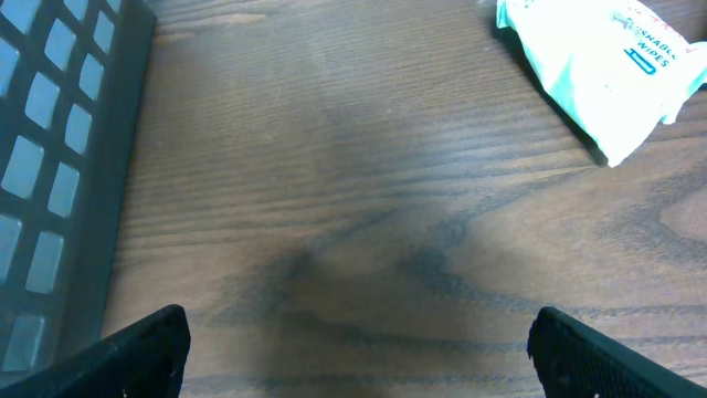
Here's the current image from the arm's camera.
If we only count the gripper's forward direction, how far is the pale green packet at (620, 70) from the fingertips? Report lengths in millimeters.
123
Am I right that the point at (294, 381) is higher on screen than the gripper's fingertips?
no
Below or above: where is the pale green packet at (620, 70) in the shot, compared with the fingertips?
above
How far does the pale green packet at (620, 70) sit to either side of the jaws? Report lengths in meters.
0.137 to the right
